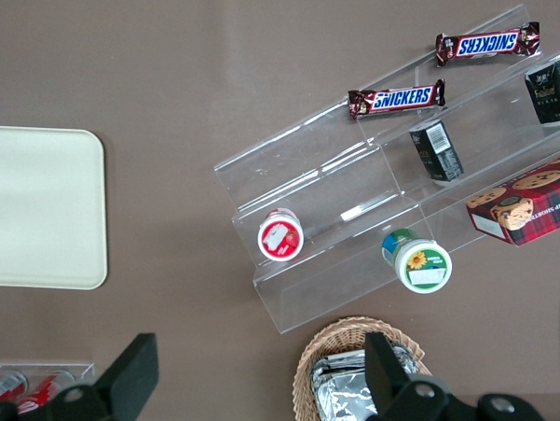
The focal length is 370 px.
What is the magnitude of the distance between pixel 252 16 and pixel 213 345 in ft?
1.704

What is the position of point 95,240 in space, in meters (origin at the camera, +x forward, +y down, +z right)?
(0.598, 0.047, -0.293)

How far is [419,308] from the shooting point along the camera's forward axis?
602 mm

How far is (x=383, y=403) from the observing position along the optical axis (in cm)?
11.7

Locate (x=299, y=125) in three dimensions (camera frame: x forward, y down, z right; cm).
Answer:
(55.2, -12.7, 2.9)

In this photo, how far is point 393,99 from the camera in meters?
0.505

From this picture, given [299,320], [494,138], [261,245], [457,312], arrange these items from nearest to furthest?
[261,245] → [299,320] → [494,138] → [457,312]

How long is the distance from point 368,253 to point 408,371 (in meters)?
0.173

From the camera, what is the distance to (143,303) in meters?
0.617

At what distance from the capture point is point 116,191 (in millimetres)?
586

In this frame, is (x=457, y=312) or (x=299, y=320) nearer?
(x=299, y=320)

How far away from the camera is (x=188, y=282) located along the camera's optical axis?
1.991ft

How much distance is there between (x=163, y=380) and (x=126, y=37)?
21.61 inches

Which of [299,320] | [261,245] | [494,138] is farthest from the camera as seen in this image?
[494,138]

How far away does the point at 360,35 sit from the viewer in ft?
1.746

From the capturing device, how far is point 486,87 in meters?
0.531

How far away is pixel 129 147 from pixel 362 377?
49.0 cm

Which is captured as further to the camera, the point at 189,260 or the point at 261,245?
the point at 189,260

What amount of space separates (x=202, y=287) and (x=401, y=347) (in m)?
0.324

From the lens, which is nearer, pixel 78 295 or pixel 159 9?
pixel 159 9

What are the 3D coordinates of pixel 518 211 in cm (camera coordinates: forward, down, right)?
(34.9, 0.1, 22.7)

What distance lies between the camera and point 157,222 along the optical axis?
591 millimetres

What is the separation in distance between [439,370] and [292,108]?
49.4cm
